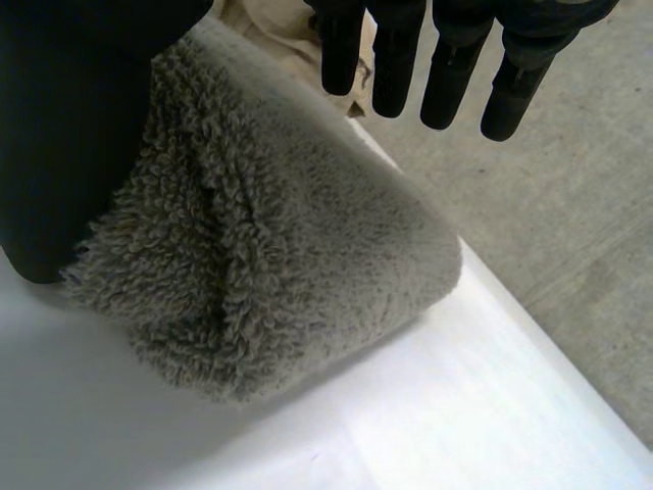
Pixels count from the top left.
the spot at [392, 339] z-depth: 20.5 cm
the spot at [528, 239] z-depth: 61.6 cm
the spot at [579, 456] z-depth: 27.2 cm
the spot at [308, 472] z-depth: 11.4 cm
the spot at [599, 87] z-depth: 59.0 cm
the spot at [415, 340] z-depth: 22.4 cm
